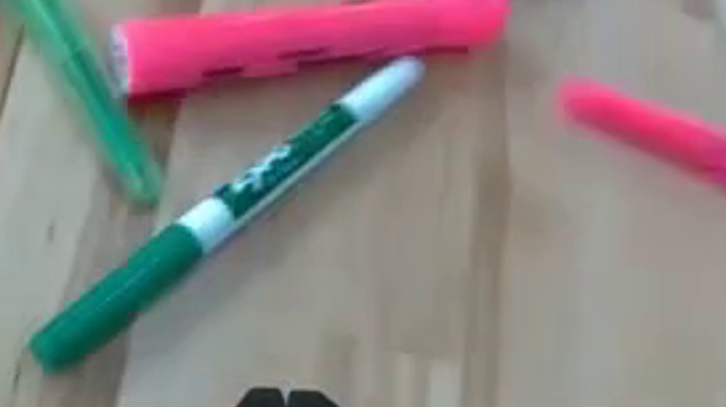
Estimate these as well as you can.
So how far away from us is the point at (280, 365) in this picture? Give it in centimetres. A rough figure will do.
Close to 21 cm.
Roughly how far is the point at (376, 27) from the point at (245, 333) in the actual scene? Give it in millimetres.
roughly 95 mm
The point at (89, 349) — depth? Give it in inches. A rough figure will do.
Depth: 7 in.
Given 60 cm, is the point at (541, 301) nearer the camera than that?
yes
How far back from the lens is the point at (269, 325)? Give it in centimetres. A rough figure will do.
It's roughly 22 cm from the lens.
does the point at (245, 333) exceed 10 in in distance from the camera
no
